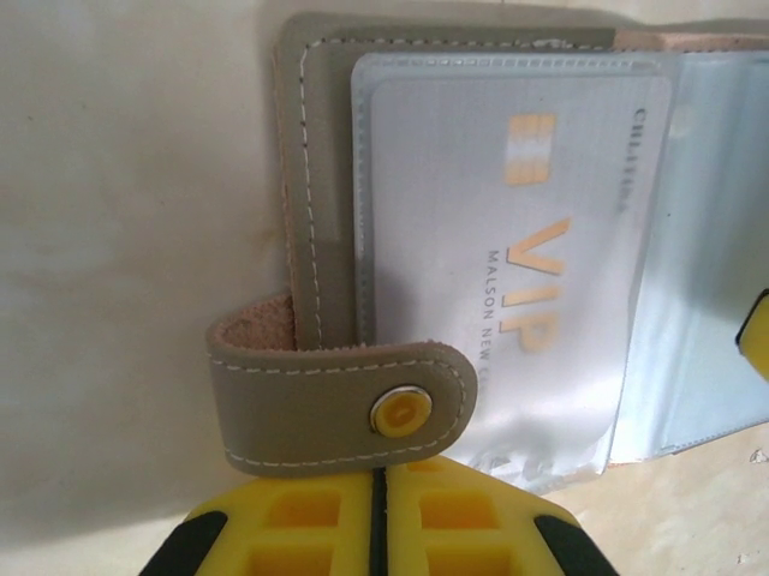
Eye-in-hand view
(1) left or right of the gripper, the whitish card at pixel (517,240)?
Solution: Right
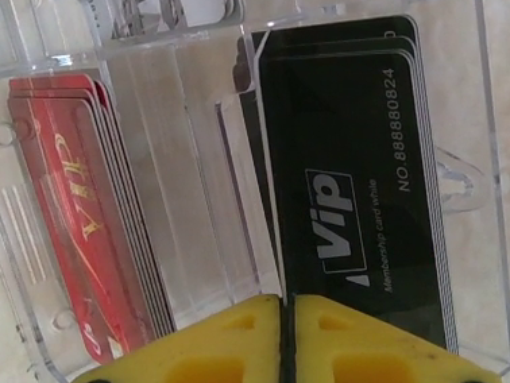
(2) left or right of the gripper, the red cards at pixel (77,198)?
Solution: Left
